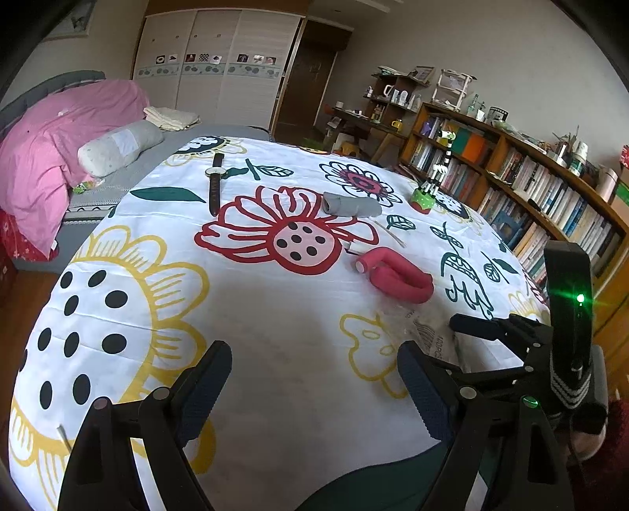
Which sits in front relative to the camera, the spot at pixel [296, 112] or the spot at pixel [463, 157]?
The spot at pixel [463, 157].

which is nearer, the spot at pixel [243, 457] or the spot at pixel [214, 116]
The spot at pixel [243, 457].

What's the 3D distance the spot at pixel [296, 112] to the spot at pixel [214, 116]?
2.05 meters.

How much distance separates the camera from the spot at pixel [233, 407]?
0.12 meters.

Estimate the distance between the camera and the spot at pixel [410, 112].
1.70 meters.

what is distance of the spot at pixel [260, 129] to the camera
1.89 meters.

